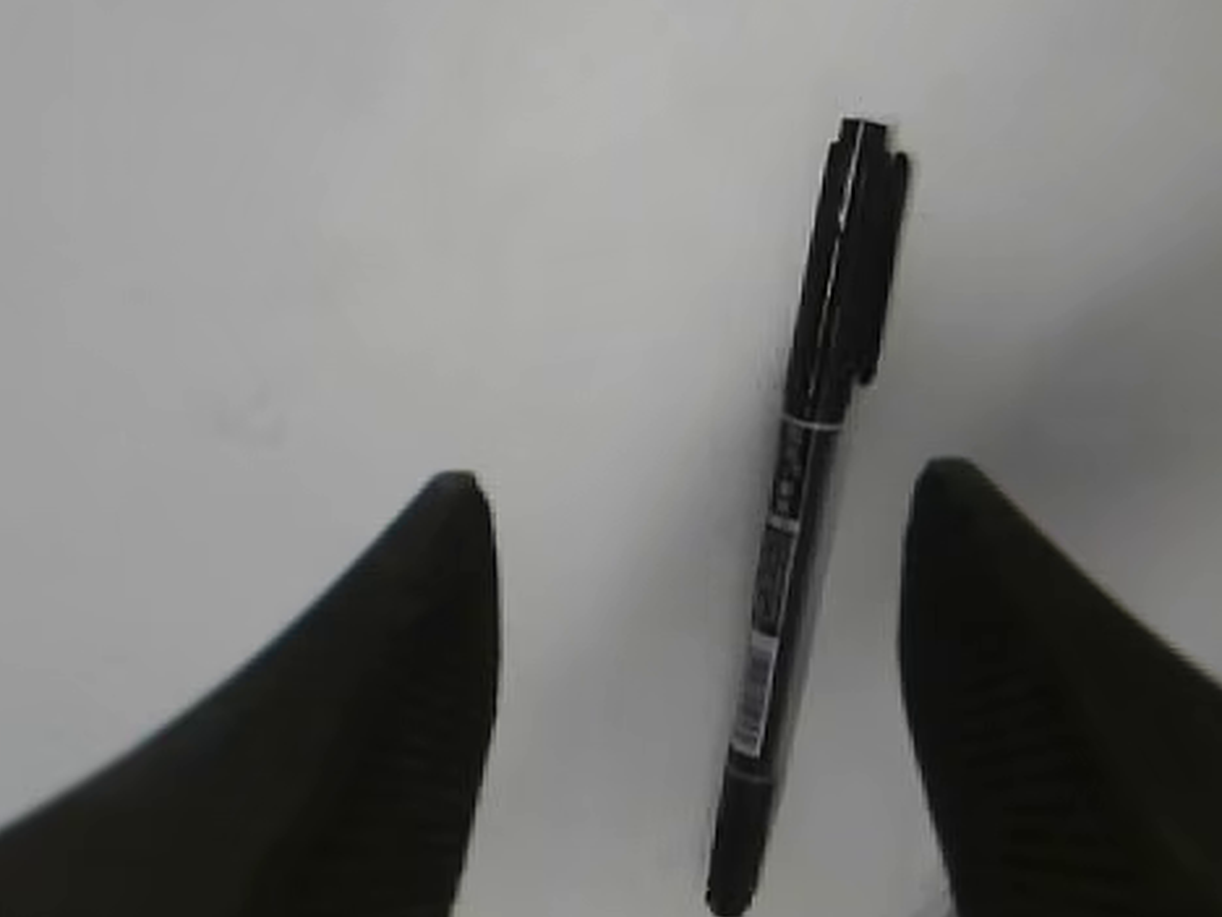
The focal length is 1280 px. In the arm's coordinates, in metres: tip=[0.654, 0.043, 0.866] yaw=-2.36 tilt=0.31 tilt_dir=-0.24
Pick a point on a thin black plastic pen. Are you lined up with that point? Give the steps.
Thin black plastic pen: at (810, 505)
Spot straight below the gripper: (783, 371)
Error right in the image ≈ 0.004 m
Error up in the image ≈ -0.021 m
Image right, in the arm's axes = (cos(yaw), sin(yaw)) = (cos(-2.36), sin(-2.36)) = (-0.710, -0.704)
Image up, in the arm's axes = (-sin(yaw), cos(yaw)) = (0.704, -0.710)
Move = error right × image right + error up × image up = 0.004 × (-0.710, -0.704) + (-0.021) × (0.704, -0.710) = (-0.018, 0.012) m
Target = tip + move = (0.654, 0.043) + (-0.018, 0.012) = (0.636, 0.055) m
Length of the move = √((-0.018)² + 0.012²) = 0.022 m
Lined up (within 0.02 m)? 0.022 ≥ 0.02, so no
